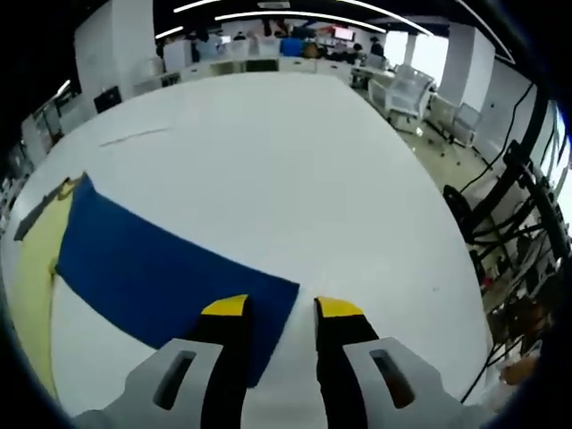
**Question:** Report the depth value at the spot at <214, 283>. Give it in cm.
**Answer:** Approx. 12.7 cm.

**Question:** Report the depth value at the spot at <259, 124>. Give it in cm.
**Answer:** Approx. 28.9 cm.

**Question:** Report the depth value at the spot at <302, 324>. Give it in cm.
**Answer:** Approx. 11.1 cm.

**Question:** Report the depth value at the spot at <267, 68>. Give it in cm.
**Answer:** Approx. 222.2 cm.

